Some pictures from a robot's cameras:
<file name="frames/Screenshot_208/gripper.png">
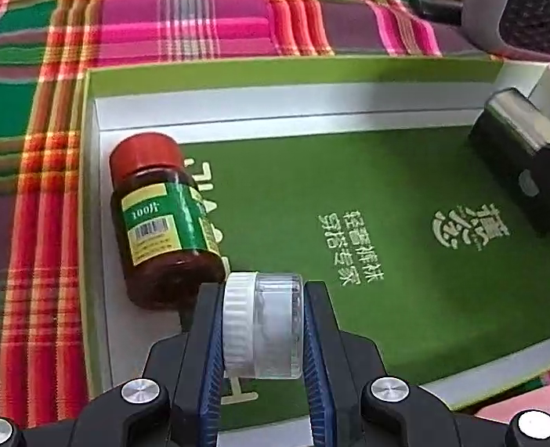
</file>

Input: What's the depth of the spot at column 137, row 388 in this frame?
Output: approximately 8.0 cm
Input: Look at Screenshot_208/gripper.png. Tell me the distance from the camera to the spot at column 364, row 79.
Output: approximately 20.9 cm
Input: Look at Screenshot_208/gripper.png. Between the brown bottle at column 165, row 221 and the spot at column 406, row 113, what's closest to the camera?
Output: the brown bottle at column 165, row 221
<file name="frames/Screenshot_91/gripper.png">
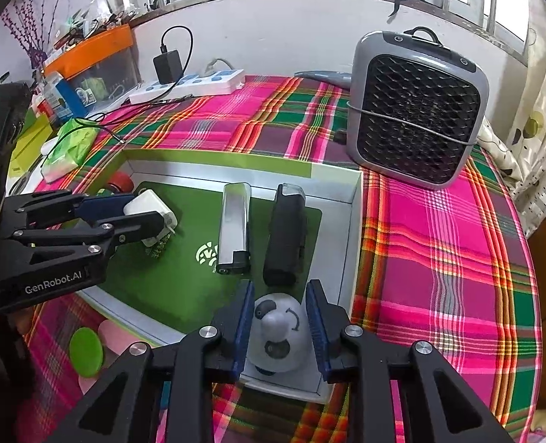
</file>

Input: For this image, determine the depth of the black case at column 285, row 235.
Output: approximately 13.6 cm
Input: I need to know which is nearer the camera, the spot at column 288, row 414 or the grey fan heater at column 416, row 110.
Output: the spot at column 288, row 414
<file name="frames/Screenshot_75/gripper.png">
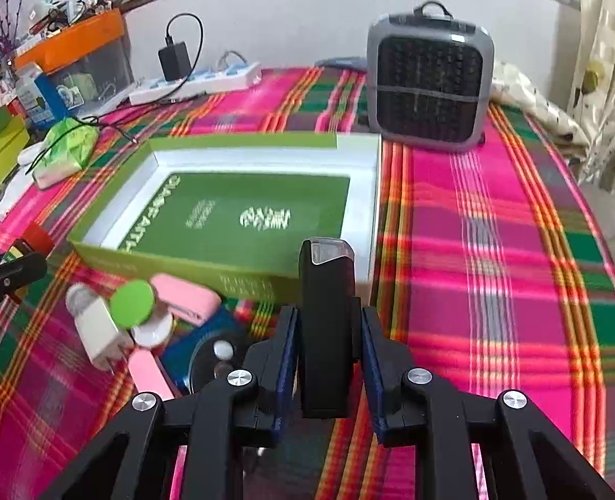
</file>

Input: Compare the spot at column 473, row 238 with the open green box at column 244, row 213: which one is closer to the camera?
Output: the spot at column 473, row 238
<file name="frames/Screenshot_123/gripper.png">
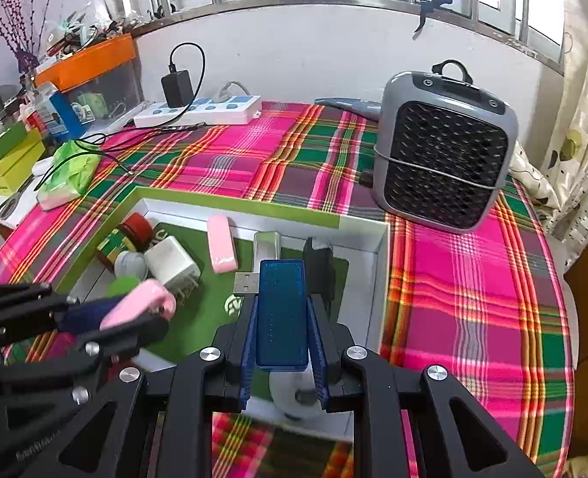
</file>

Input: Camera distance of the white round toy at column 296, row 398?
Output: approximately 12.5 cm
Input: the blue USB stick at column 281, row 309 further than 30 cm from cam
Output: no
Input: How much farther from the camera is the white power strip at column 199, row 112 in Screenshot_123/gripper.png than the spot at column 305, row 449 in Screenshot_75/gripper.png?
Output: 24.9 cm
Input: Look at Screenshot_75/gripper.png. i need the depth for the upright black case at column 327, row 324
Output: approximately 10.7 cm
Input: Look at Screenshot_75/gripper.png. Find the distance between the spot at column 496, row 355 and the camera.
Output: approximately 15.3 cm
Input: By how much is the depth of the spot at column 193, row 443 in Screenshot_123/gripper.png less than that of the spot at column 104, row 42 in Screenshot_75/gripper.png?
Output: 43.4 cm
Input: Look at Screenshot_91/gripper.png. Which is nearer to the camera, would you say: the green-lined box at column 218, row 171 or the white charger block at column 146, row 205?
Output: the white charger block
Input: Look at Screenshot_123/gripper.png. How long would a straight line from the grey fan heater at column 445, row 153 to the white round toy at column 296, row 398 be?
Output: approximately 19.2 cm
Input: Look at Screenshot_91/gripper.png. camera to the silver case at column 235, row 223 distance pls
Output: approximately 16.4 cm
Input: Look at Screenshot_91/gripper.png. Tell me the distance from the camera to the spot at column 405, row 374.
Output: approximately 5.9 cm
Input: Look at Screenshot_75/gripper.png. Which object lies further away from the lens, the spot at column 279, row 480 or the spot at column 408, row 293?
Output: the spot at column 408, row 293
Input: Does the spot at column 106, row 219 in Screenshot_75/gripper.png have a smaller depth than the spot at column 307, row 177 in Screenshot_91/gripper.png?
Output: no
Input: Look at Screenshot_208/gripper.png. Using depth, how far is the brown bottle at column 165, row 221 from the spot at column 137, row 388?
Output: approximately 6.9 cm
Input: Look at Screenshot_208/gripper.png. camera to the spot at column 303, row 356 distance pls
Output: approximately 10.8 cm
